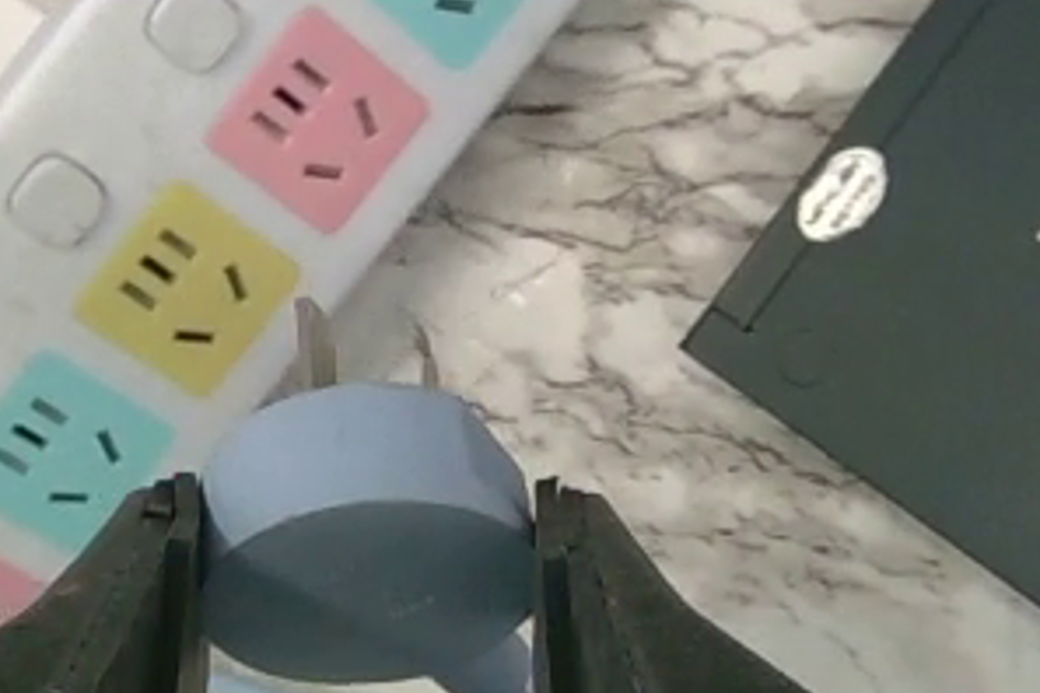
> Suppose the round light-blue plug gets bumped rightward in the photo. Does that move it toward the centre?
yes
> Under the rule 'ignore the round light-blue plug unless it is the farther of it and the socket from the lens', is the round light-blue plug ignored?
yes
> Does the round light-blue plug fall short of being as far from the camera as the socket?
yes
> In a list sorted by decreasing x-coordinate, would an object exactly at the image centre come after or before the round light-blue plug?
before
